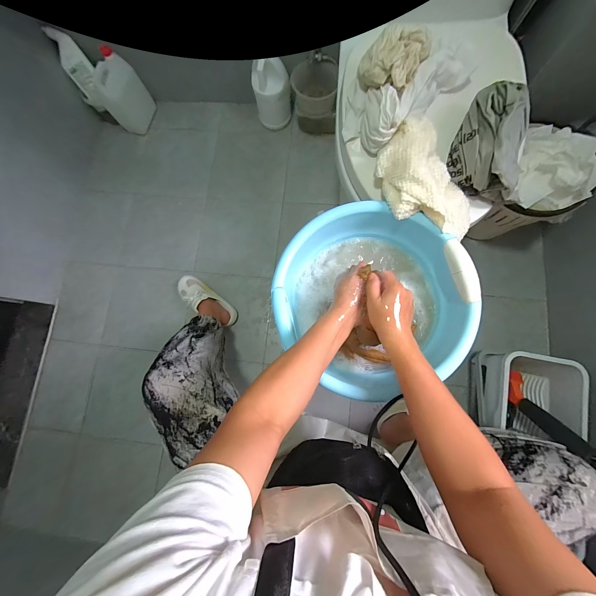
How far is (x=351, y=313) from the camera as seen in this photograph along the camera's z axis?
0.419 meters

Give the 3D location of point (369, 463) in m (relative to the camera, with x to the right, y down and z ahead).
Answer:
(0.103, 0.241, 0.377)

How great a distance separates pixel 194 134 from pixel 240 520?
121.5cm

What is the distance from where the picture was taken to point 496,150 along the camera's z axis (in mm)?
409

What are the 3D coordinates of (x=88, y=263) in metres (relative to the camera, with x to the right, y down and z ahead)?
(-0.794, -0.129, 0.983)

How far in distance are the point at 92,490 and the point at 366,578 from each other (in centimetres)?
107.4

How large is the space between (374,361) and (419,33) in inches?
22.56

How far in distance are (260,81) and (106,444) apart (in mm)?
1333

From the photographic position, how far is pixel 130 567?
0.149 m

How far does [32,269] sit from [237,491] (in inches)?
45.46

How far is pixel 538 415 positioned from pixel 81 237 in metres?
1.573

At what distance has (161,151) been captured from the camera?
1055 mm

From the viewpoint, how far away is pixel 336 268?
52.7cm

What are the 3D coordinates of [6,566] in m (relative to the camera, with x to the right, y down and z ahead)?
(-0.921, 0.846, 0.818)

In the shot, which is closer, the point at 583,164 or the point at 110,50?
the point at 583,164

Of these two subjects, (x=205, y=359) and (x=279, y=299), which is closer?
(x=279, y=299)

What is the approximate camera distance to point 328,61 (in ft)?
2.779

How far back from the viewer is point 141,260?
0.989 meters

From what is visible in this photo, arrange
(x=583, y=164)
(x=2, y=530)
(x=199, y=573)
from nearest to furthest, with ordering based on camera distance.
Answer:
1. (x=199, y=573)
2. (x=583, y=164)
3. (x=2, y=530)

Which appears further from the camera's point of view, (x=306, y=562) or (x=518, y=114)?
(x=518, y=114)

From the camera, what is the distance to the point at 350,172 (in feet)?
1.774

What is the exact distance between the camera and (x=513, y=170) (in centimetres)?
41.2

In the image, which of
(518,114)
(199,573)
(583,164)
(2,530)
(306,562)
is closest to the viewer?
(199,573)
